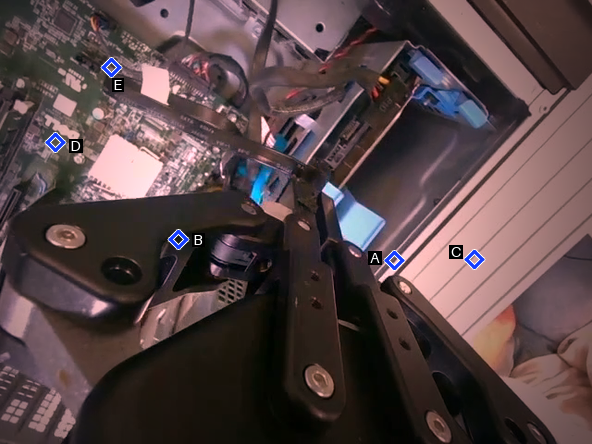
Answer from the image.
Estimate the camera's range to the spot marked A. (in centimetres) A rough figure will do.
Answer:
20
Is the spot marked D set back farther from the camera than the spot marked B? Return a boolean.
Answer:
True
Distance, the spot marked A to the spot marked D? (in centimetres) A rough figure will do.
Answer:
27
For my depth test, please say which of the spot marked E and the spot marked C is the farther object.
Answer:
spot marked C
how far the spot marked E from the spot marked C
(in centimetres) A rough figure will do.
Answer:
40
